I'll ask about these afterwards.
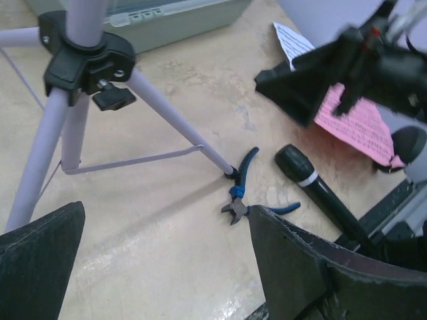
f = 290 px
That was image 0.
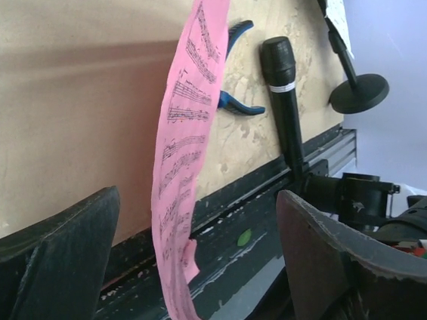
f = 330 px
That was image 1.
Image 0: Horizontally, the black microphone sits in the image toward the right.
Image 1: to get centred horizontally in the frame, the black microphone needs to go left.
